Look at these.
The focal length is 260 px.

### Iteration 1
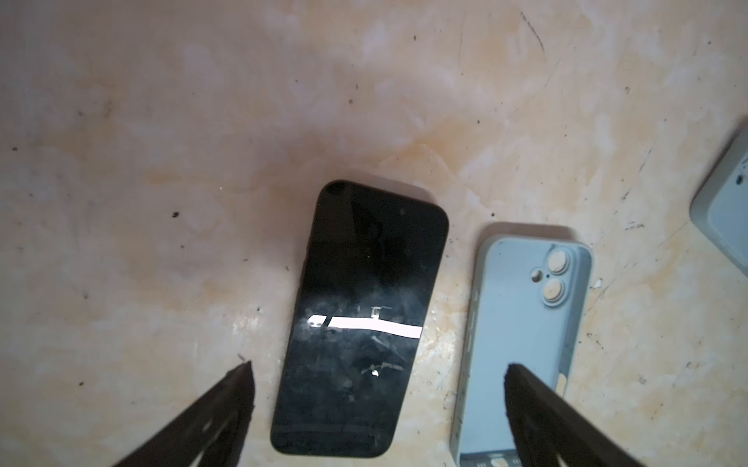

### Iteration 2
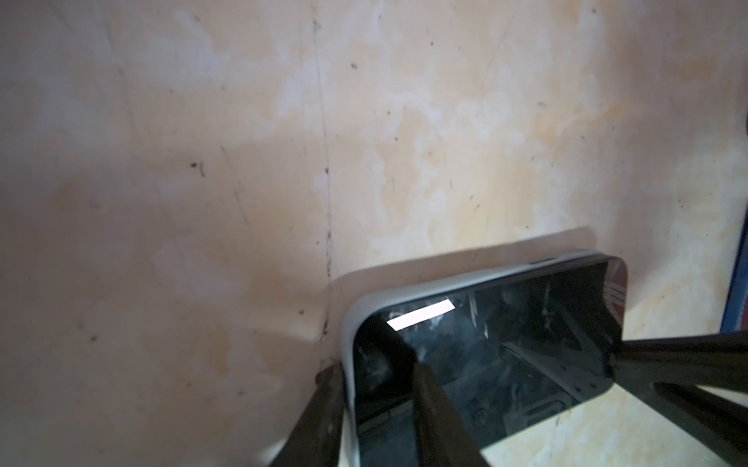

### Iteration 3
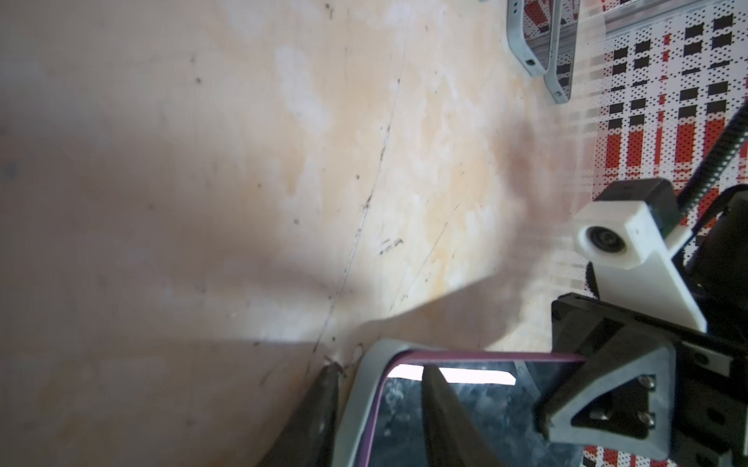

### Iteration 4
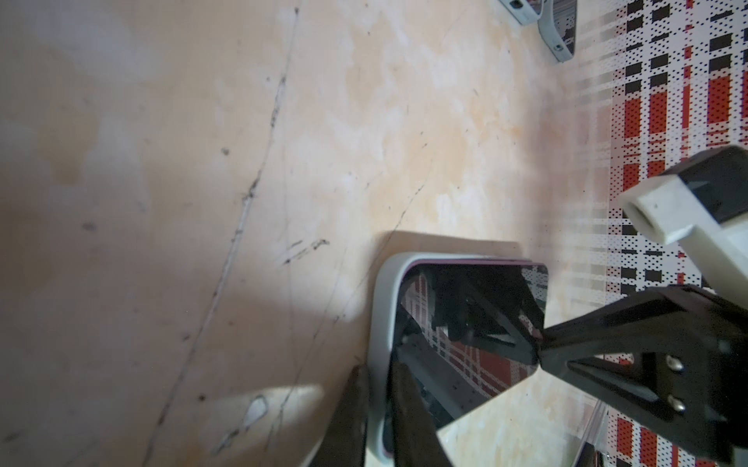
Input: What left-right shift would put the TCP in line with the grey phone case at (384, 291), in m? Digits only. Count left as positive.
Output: -0.003
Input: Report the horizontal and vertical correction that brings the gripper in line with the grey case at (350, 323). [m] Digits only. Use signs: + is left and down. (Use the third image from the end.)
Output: (0.010, -0.019)
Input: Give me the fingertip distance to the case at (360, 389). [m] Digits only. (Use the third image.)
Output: 0.012
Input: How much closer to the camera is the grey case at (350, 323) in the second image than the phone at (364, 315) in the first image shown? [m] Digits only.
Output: 0.053
